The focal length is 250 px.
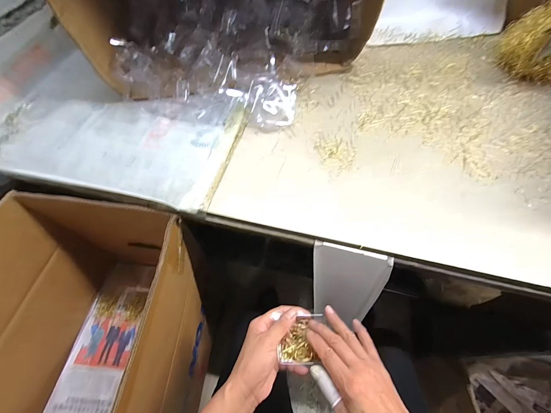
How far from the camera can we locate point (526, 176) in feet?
1.423

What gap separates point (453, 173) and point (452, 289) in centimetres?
46.9

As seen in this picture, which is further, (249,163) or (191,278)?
(191,278)

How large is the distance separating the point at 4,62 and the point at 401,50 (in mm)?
895

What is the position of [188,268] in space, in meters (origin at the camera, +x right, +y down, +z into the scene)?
(-0.172, 0.123, 0.495)

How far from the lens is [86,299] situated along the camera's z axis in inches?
25.21

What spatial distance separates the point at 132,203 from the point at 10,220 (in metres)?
0.227

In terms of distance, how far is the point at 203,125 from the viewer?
51.6 cm

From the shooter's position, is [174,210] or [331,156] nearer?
[174,210]

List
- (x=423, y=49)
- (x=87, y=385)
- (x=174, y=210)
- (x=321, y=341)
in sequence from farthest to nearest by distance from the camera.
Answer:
(x=423, y=49)
(x=87, y=385)
(x=174, y=210)
(x=321, y=341)

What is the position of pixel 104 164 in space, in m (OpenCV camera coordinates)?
(-0.313, -0.077, 0.461)

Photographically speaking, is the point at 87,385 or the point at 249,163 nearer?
the point at 249,163

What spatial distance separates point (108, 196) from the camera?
437mm

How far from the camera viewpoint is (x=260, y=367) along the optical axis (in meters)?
0.301

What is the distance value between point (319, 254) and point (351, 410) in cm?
19.0

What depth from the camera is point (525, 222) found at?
1.317ft

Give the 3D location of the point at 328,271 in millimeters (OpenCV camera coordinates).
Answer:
(84, 103, 396)

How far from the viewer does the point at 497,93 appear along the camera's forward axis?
55.3 cm

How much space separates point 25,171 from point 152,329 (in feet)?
1.201

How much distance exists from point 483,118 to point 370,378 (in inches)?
21.15

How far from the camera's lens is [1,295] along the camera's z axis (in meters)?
0.447

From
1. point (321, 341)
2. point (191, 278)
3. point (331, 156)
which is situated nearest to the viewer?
point (321, 341)

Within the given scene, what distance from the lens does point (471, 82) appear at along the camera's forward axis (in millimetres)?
576
